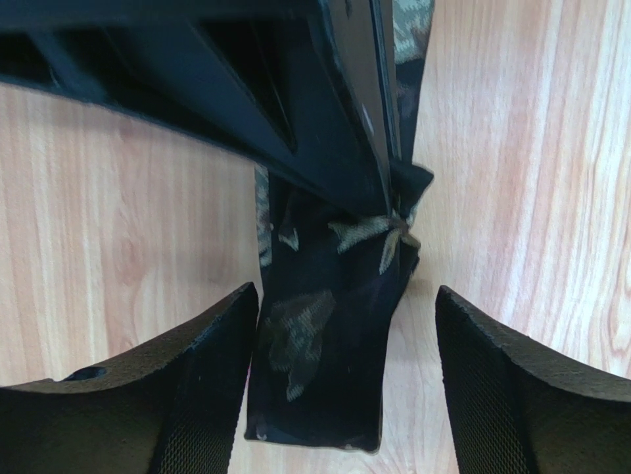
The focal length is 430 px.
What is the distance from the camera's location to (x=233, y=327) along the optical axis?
0.118 meters

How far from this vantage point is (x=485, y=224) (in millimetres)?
147

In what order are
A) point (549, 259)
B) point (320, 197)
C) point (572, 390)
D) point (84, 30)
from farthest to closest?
point (549, 259)
point (320, 197)
point (84, 30)
point (572, 390)

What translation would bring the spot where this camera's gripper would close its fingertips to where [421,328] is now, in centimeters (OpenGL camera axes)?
(3.0, -1.4, -1.1)

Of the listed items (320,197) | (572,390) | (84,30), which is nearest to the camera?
(572,390)

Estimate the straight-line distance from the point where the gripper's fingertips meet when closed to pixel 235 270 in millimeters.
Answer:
44

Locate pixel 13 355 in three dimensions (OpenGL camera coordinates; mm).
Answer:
(-125, -49, -185)

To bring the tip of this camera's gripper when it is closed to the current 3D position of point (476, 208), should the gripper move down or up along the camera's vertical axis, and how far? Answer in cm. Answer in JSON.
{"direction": "up", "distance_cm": 3.1}

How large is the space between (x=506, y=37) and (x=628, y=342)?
4.69 inches

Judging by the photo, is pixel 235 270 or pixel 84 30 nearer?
pixel 84 30

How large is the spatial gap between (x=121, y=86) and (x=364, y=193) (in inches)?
2.49

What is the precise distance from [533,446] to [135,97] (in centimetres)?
10.7

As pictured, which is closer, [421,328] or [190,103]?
[190,103]

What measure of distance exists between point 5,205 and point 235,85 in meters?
0.129

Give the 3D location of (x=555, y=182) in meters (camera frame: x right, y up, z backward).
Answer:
(0.083, 0.019, -0.141)

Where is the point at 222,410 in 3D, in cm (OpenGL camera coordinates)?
(-2.4, -4.4, -11.0)

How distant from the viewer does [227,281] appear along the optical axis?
6.50 inches

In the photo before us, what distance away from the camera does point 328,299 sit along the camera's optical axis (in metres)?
0.123

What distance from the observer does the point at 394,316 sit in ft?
0.524

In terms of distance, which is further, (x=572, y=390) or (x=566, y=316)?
(x=566, y=316)

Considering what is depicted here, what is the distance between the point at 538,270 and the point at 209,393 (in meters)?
0.119

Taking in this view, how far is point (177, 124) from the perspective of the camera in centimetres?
10.4

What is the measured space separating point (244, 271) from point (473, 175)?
9.0 cm

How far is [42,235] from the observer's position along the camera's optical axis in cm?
17.0

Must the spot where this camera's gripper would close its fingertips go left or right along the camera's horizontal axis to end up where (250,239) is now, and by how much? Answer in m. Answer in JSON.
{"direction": "left", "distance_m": 0.035}

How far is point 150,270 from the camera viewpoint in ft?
0.551

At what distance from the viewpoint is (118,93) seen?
0.322ft
